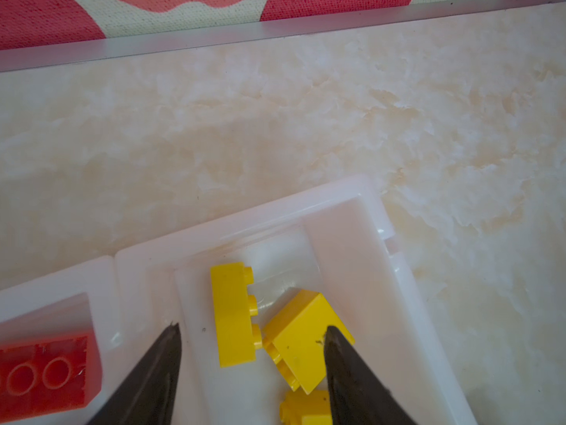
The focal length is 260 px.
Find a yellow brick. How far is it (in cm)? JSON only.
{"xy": [295, 331], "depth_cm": 14.7}
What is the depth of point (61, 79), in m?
0.20
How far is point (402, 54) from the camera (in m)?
0.26
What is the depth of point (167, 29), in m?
0.25
